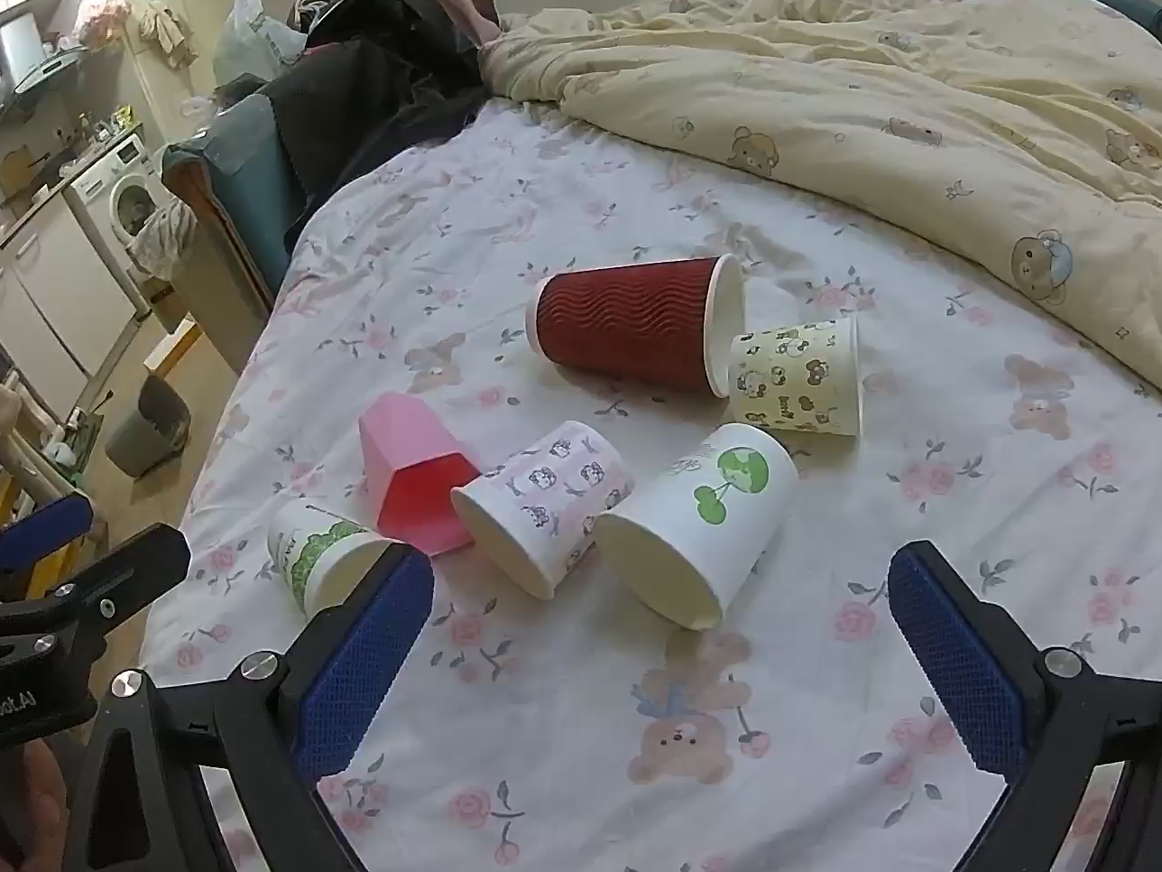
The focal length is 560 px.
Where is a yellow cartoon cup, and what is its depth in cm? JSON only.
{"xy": [794, 376], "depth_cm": 28.2}
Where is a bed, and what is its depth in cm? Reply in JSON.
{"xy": [1087, 511], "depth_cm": 22.7}
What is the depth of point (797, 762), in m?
0.19
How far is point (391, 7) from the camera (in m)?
0.85
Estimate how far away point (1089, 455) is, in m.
0.25
